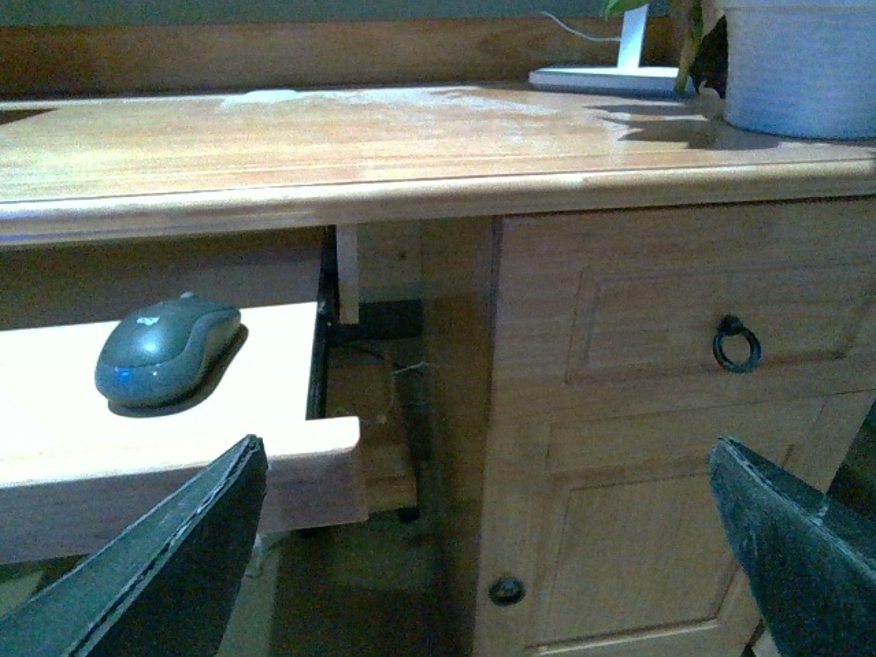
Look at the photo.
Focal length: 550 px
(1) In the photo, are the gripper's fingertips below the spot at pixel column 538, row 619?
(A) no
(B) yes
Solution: A
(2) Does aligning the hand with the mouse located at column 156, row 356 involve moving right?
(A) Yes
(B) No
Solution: B
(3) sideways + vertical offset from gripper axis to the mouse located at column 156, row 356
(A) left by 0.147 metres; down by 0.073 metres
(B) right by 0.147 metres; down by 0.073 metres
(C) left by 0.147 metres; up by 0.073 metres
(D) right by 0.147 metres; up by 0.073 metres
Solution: A
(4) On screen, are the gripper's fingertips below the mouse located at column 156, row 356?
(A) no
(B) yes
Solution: B
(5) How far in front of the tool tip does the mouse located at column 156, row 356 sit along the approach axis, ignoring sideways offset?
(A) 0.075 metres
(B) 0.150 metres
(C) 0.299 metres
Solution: B
